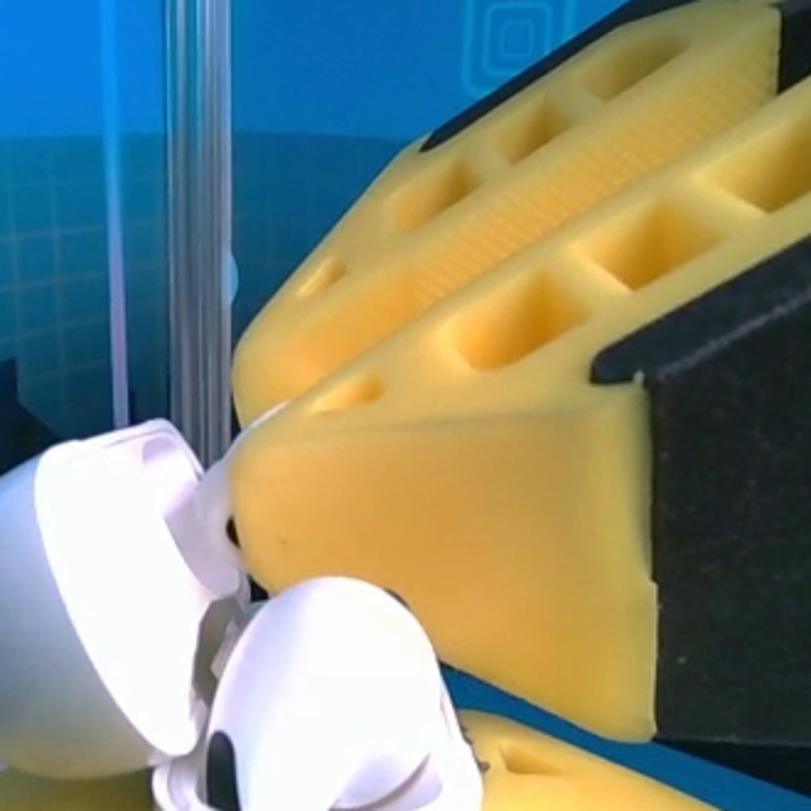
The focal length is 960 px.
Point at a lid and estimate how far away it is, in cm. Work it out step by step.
Location: (74, 578)
Edge pixels: (51, 447), (111, 773)
Size in the image = sqrt((111 - 51)**2 + (773 - 447)**2) = 331 px
Real size ~ 2.0 cm
Depth = focal length * real size / size in the image = 960 * 2.0 / 331 = 5.8 cm
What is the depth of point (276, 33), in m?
0.726
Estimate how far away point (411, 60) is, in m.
0.671
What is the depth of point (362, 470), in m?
0.076
